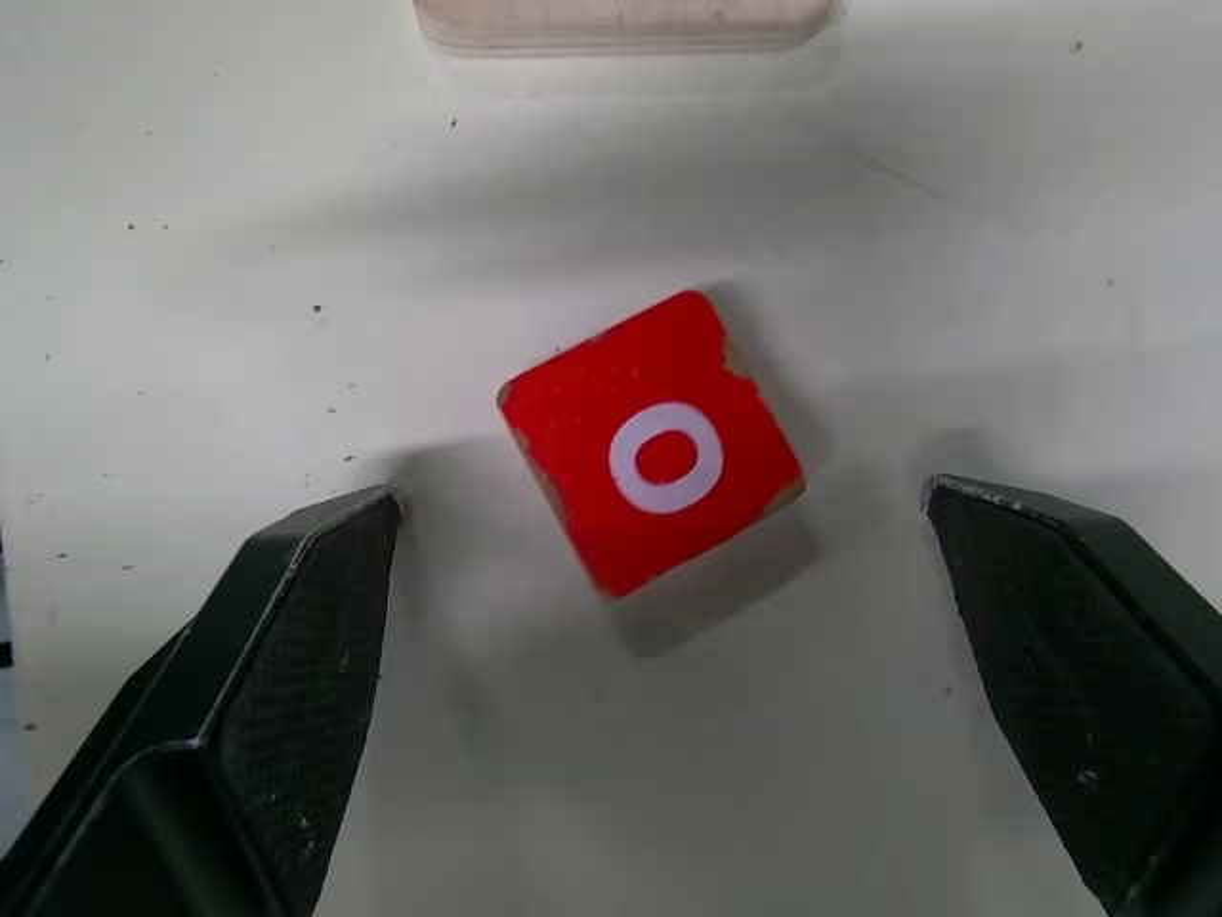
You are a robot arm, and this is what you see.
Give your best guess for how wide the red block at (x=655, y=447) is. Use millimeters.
31 millimeters.
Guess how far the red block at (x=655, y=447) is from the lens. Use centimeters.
9.9 centimeters.
